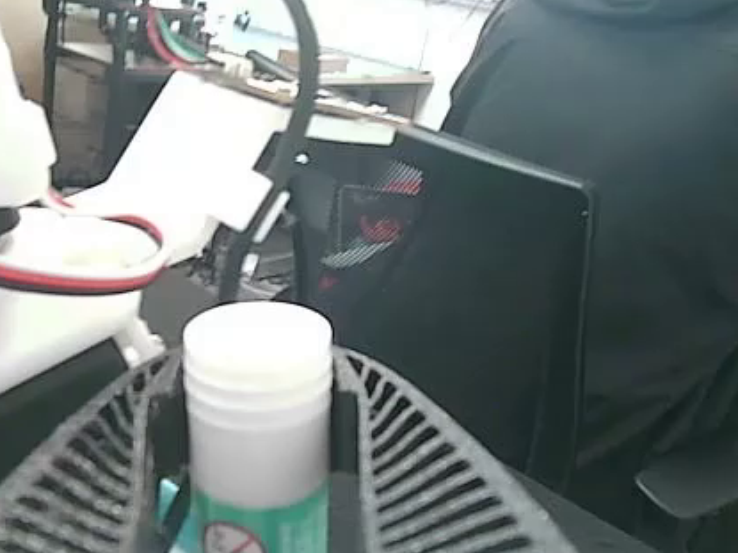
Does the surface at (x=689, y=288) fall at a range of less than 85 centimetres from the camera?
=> Yes
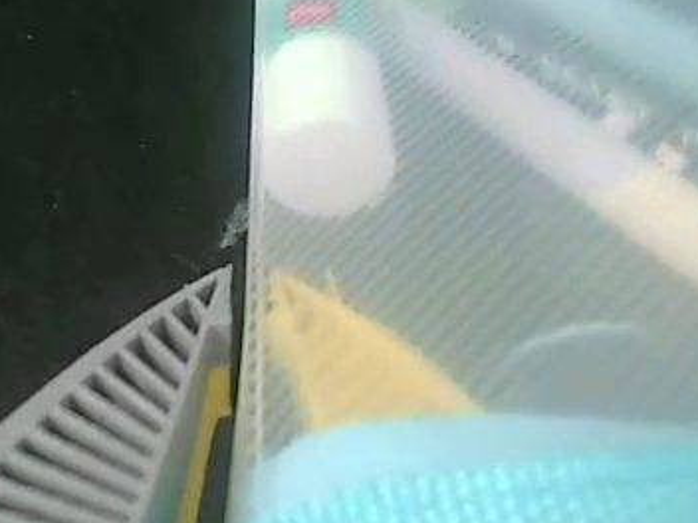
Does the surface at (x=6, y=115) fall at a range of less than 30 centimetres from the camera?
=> Yes
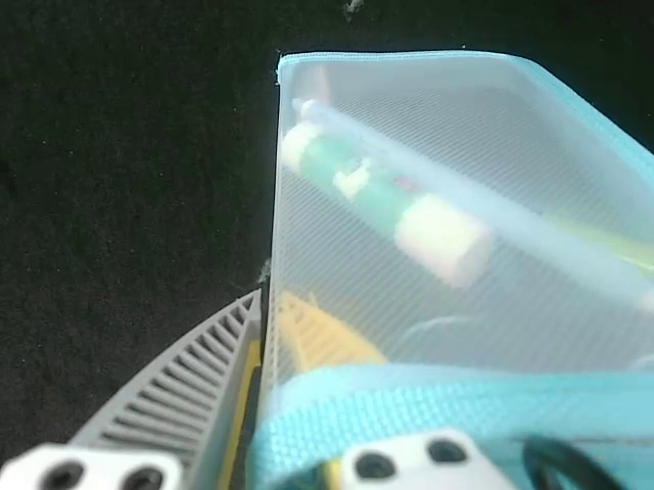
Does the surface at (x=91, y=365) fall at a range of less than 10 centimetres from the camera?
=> No
